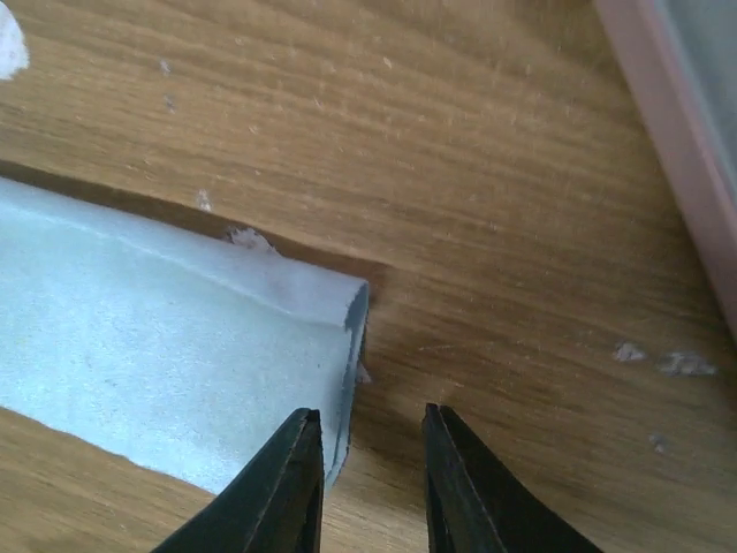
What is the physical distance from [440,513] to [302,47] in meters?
0.099

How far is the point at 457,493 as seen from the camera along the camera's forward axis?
0.069 metres

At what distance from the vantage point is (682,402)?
89 mm

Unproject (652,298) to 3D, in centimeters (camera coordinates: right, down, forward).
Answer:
(5.5, 0.4, 8.7)

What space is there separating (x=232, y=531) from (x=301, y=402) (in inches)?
2.05

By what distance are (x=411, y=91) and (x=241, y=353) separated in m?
0.070

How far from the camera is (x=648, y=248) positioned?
0.283ft

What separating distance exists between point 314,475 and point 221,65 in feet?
0.298

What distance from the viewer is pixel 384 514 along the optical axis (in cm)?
10.6

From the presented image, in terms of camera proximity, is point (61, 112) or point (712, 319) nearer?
point (712, 319)

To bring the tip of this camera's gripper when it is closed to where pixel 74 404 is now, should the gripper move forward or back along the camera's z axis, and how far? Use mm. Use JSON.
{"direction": "forward", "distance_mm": 27}

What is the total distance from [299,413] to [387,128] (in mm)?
61

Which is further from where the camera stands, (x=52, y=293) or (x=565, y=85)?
(x=52, y=293)

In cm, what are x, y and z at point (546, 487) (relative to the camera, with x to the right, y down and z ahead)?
(3.8, 4.5, 9.7)

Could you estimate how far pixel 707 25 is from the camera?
0.078m

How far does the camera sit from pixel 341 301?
9.7 centimetres

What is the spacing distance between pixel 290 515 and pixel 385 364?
0.127 feet

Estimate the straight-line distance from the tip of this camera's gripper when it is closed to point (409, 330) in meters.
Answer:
0.023

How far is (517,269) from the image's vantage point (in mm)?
92

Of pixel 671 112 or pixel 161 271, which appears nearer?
pixel 671 112

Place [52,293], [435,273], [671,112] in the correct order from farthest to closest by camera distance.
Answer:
[52,293] → [435,273] → [671,112]

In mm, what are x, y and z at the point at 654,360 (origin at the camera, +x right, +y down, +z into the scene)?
(57, 16, 89)

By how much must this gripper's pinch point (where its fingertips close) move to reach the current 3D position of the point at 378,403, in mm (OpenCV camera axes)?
(1, -4, 7)

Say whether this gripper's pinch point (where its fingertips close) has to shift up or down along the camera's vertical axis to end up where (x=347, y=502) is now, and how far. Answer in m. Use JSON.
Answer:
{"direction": "down", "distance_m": 0.021}

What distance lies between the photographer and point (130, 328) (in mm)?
113

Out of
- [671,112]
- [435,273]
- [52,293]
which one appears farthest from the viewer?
[52,293]

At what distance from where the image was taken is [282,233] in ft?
0.336
